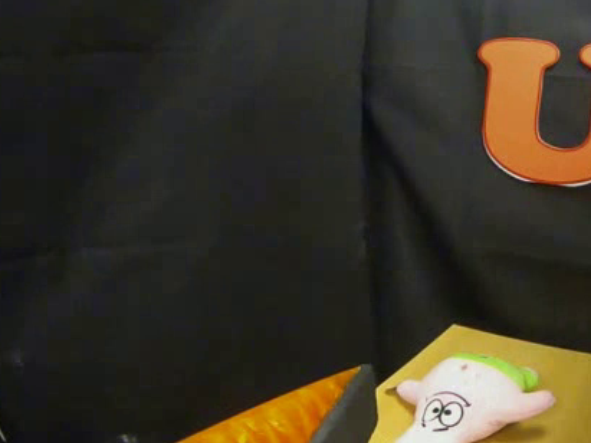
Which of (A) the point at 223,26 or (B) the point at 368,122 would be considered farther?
(B) the point at 368,122

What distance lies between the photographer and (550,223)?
2.366 feet

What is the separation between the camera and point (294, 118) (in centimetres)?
81.7

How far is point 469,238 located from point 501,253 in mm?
71

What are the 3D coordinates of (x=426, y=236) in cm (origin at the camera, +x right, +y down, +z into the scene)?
(26.4, 3.6, 91.0)

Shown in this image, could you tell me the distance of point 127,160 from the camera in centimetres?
65.8

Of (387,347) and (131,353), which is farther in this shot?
(387,347)

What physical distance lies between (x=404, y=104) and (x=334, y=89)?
143 millimetres

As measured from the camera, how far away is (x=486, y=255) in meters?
0.819

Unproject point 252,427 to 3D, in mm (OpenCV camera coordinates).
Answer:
(-18, 63, 117)

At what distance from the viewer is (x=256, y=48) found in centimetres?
73.6

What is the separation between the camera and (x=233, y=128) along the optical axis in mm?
752

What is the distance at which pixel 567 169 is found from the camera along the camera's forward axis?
67.9 cm

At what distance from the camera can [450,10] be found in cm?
76.6

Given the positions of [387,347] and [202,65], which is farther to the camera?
[387,347]

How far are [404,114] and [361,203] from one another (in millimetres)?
227

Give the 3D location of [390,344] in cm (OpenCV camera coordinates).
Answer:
(20.3, 32.9, 104.2)

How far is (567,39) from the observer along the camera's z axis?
63.1cm

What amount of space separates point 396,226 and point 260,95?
0.406 metres

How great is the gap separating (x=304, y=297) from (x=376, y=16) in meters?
0.658

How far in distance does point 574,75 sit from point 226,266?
710 mm
